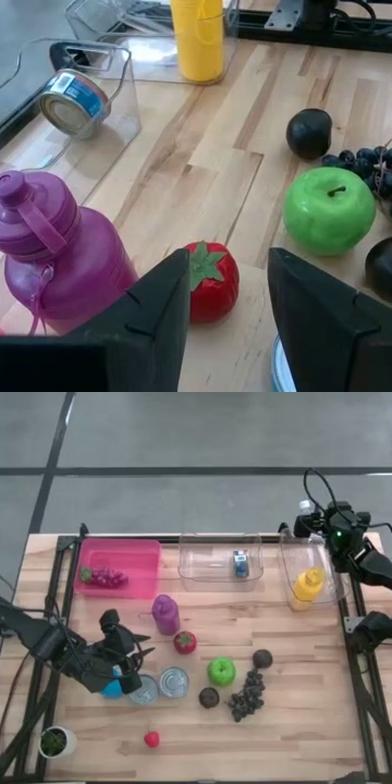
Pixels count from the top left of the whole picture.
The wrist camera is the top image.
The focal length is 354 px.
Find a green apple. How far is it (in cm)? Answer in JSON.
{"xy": [330, 207], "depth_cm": 29.6}
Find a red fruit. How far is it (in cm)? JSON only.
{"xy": [212, 280], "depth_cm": 27.3}
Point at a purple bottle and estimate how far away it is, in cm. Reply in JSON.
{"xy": [54, 251], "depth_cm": 17.6}
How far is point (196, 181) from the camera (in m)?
0.42
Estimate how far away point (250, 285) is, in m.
0.33
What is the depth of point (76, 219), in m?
0.19
